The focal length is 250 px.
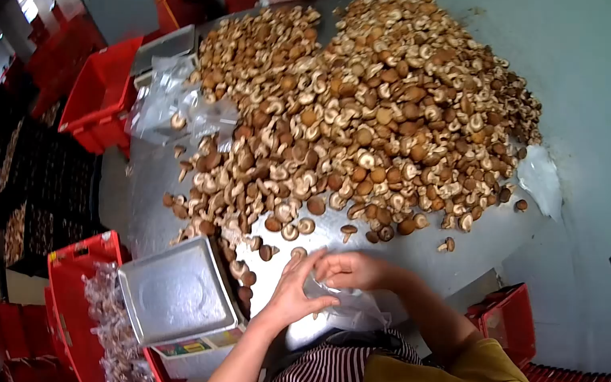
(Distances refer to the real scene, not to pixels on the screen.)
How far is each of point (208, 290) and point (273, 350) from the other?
0.244 meters

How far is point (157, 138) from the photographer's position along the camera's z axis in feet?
2.636

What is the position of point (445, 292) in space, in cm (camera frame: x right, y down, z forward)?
(41.4, 30.8, 60.4)

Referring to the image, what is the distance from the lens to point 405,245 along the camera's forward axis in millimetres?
681

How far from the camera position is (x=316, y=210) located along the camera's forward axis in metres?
0.682

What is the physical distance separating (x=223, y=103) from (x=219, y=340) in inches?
29.76

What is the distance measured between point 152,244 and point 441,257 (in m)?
0.913

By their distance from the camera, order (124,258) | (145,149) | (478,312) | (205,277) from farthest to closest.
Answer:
(478,312)
(145,149)
(124,258)
(205,277)

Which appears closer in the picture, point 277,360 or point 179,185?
point 277,360

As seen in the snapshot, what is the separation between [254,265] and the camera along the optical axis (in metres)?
0.664

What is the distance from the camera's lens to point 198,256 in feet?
1.882

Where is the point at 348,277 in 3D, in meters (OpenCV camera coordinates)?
(0.070, 0.144, 0.387)

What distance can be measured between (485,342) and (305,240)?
52.1cm

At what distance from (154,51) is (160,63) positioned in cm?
16.4

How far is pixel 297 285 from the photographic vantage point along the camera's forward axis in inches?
15.10

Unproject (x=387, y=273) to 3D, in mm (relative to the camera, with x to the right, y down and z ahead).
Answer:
(127, 130, 357)

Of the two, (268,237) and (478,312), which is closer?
(268,237)

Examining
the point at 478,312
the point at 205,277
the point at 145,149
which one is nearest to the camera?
the point at 205,277

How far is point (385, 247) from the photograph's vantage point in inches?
26.90

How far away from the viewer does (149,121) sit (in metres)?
0.825

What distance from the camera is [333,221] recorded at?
2.298 feet

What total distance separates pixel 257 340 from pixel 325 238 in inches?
15.20
